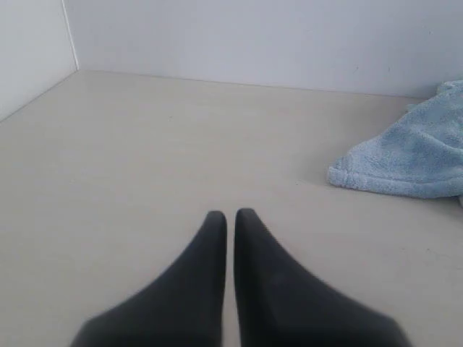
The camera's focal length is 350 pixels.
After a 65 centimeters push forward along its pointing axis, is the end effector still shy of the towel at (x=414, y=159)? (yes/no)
no

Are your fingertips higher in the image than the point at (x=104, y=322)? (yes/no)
Yes.

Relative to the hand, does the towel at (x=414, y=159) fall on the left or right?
Right.

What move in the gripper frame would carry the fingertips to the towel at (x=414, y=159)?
22.8 centimeters to the right / 8.8 centimeters down / 31.8 centimeters forward.

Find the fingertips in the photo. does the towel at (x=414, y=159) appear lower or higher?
Higher.

